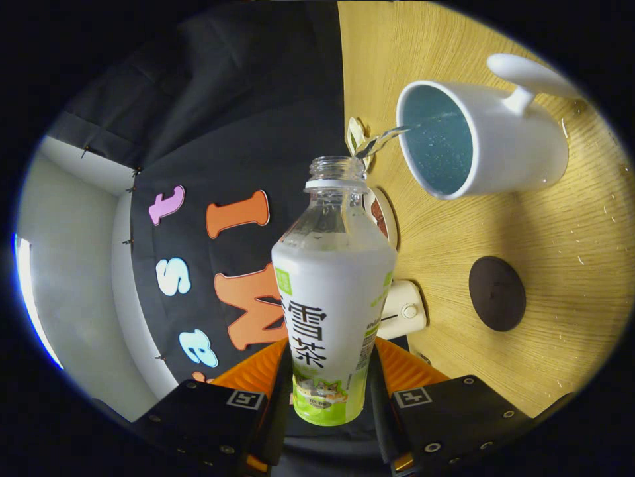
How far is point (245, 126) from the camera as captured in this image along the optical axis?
89.6 centimetres

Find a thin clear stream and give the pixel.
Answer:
(381,139)

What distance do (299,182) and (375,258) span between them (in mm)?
772

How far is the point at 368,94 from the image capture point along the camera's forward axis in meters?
0.39

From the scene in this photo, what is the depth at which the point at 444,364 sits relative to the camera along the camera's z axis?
0.35 metres

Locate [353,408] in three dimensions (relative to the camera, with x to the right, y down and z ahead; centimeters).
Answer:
(2.3, 13.9, 10.7)

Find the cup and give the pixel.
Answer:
(497,152)

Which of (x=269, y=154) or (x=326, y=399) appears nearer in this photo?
(x=326, y=399)

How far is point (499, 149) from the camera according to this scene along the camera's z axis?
0.224 feet

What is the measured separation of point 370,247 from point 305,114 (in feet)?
3.32

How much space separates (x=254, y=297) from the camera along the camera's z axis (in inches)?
29.77

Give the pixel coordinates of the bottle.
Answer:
(331, 298)

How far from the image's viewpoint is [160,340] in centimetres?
86.6

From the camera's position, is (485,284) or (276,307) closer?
(485,284)

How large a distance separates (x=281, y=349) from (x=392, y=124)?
43.6 centimetres

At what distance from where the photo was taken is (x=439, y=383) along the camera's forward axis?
0.210ft

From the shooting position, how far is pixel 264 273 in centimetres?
76.3

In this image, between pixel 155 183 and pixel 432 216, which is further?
pixel 155 183

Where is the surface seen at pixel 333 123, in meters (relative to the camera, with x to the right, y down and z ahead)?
(0.059, -0.573, 0.818)

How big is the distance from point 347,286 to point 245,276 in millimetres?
761

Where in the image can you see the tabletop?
[563,218]
